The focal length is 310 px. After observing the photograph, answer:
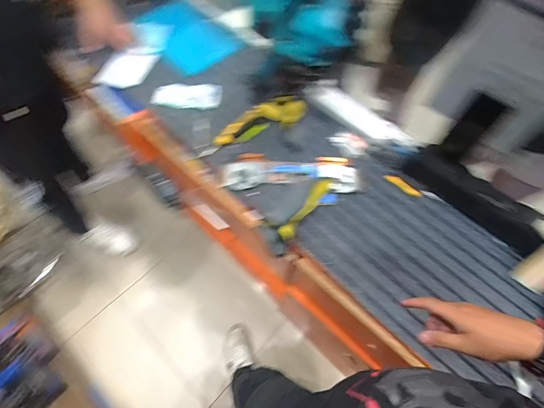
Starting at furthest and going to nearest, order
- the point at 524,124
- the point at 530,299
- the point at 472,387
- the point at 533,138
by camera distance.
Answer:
the point at 533,138, the point at 524,124, the point at 530,299, the point at 472,387

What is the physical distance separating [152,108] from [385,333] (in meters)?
0.820

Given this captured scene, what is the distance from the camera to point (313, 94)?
901mm

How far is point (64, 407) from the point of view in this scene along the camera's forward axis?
3.590 ft

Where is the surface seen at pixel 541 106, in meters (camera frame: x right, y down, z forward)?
(0.581, -0.211, 0.676)

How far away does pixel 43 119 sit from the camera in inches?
50.29

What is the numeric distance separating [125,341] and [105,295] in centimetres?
27.1

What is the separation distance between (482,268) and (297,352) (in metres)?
0.888

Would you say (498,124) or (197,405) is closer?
(498,124)

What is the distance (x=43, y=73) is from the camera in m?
1.206

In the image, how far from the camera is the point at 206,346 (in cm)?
138.9

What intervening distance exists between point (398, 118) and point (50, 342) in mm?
1531

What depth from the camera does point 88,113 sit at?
1403mm

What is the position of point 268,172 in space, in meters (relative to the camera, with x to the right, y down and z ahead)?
(-0.009, -0.082, 0.826)

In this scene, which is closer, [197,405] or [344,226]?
[344,226]

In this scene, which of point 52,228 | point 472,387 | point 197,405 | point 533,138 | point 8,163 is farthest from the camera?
point 52,228

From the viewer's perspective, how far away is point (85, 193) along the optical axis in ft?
4.728

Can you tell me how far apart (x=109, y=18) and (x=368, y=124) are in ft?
2.774

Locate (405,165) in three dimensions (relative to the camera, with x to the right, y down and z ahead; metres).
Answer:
(0.341, -0.098, 0.801)

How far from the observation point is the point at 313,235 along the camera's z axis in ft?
2.431

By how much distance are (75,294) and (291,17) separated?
56.34 inches

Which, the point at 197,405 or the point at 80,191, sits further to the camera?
the point at 80,191

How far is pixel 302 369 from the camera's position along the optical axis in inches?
52.76
